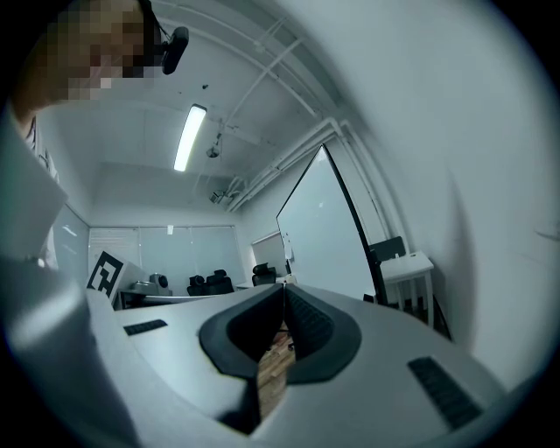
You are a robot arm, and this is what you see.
**What's the range from the camera to the point at <262, 234>? Use feet. Number only.**
10.0

**What's the range from the camera to the point at <366, 144>? Use feet. Number only.**
4.8

**What's the range from the camera to the point at <175, 233>? Use feet. Number only.**
7.9

